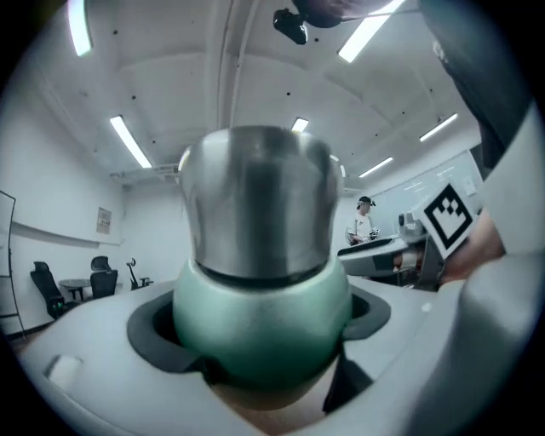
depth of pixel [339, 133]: 2.85 m
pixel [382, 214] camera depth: 4.20 m
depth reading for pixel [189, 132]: 2.11 m
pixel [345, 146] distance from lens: 3.37 m
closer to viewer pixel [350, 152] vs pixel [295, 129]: pixel [295, 129]
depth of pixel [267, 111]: 2.14 m
